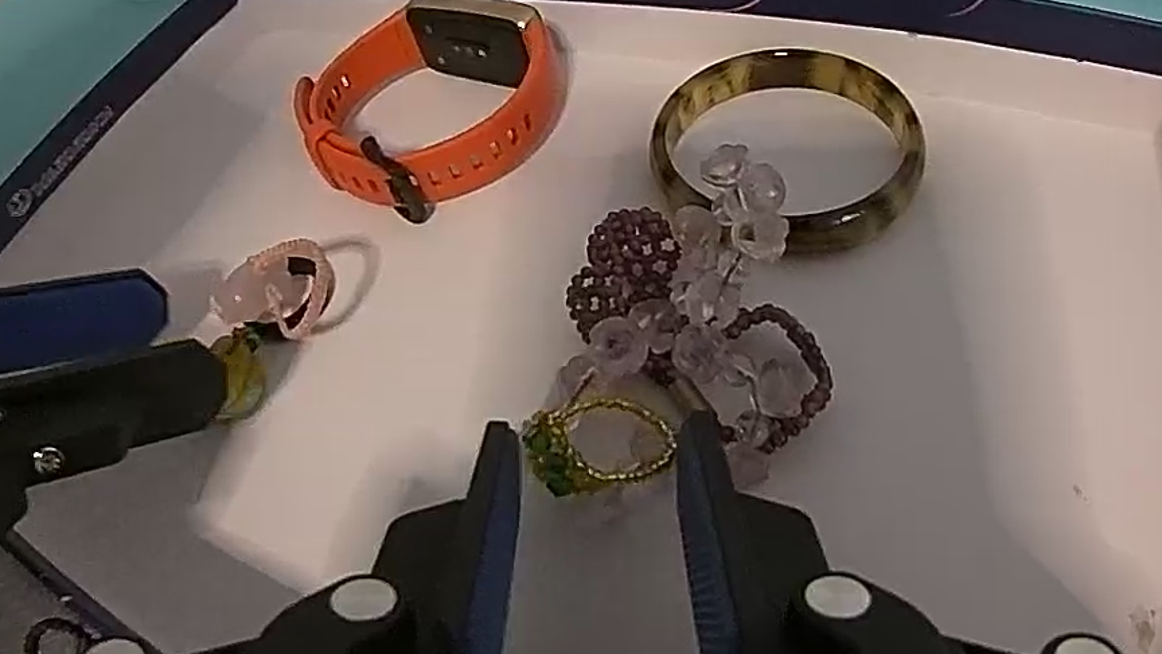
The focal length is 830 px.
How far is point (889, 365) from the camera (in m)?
0.145
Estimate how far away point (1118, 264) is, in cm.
14.8
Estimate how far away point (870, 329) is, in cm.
15.1
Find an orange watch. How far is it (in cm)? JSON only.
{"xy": [457, 37], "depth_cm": 21.7}
